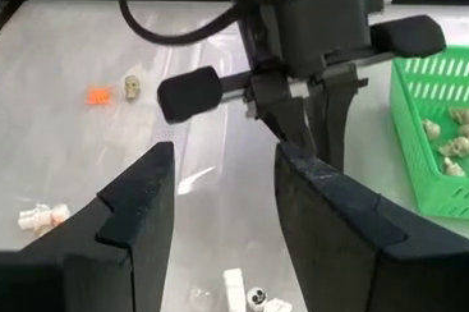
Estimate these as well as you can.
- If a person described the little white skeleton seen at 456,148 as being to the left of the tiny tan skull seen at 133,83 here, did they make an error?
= yes
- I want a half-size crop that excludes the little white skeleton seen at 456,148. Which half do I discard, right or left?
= right
